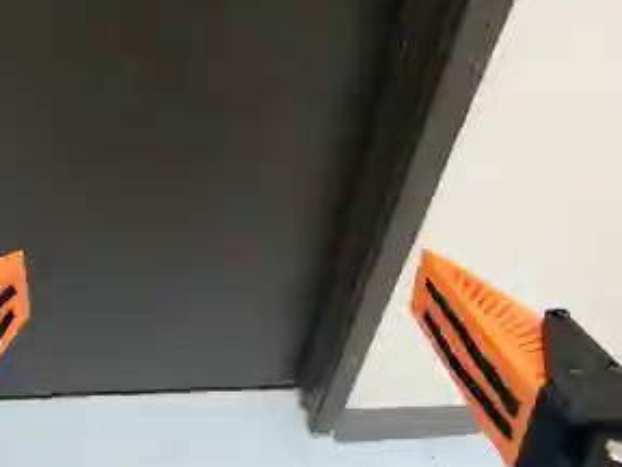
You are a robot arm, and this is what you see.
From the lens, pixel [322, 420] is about 98 cm away.
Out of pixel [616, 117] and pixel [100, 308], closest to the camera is pixel [616, 117].
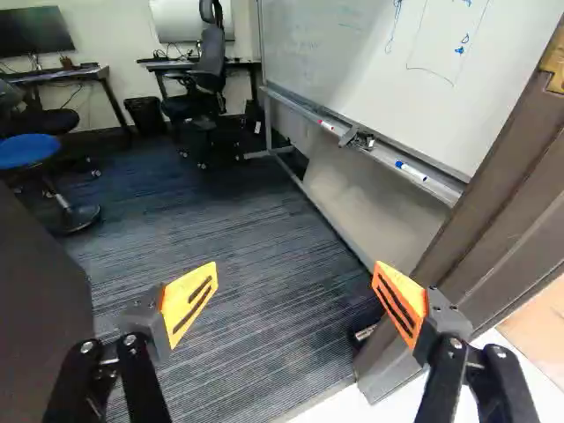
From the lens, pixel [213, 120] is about 194 cm away.
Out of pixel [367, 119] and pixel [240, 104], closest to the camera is pixel [367, 119].
